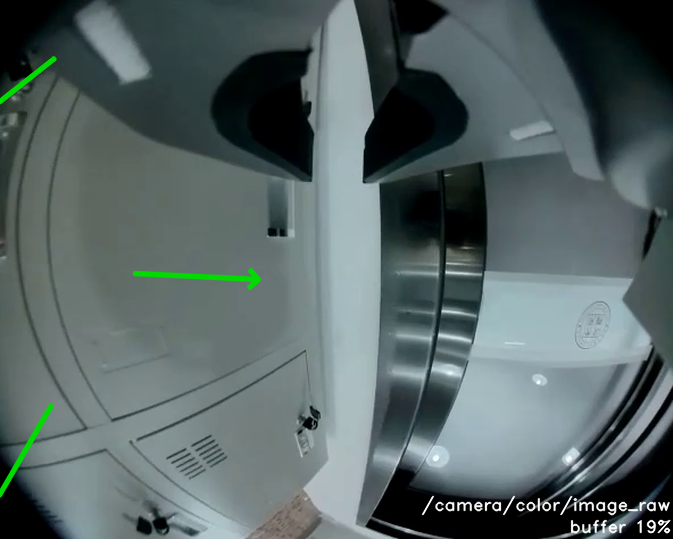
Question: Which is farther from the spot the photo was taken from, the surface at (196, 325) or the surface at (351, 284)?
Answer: surface at (351, 284)

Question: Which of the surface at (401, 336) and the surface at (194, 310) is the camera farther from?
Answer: surface at (401, 336)

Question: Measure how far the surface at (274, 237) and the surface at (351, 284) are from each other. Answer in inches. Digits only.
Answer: 5.2

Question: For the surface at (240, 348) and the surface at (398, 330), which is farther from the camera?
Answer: surface at (398, 330)

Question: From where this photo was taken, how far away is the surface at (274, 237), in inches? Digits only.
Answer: 8.8

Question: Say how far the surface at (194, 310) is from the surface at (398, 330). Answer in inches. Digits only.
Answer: 10.4

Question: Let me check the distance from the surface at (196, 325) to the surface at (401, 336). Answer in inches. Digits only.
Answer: 10.5

